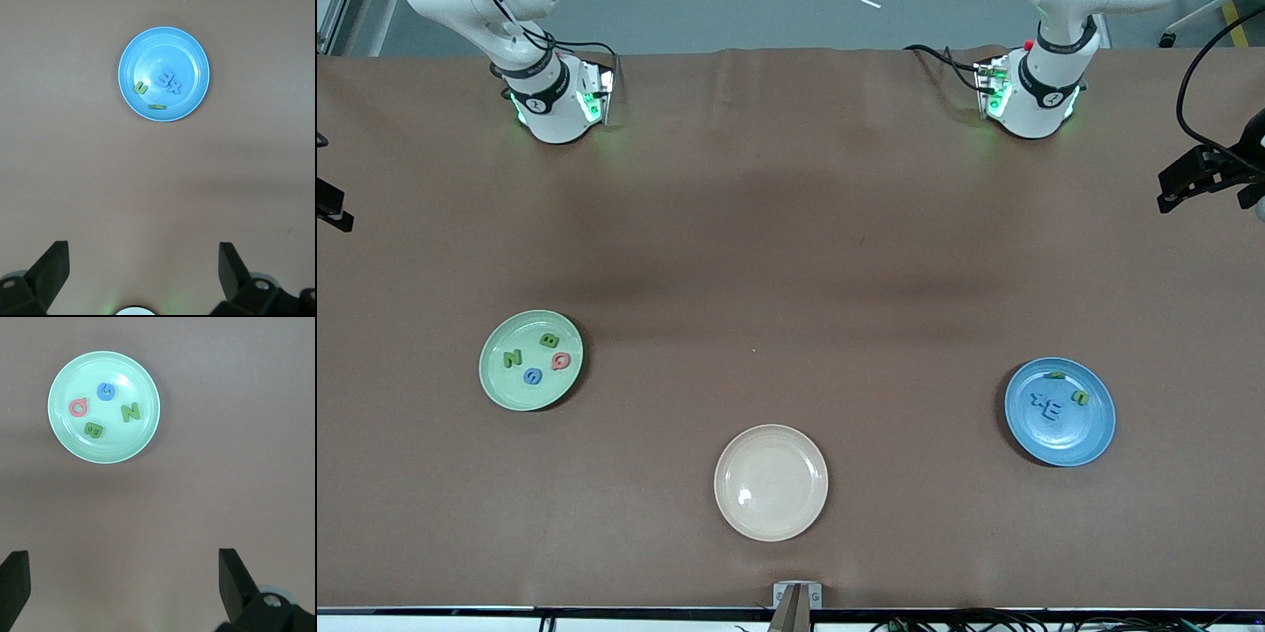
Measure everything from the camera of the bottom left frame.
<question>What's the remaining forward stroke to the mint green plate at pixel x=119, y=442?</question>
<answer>Approximately 431mm.</answer>
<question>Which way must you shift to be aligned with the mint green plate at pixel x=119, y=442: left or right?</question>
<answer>Should be left.</answer>
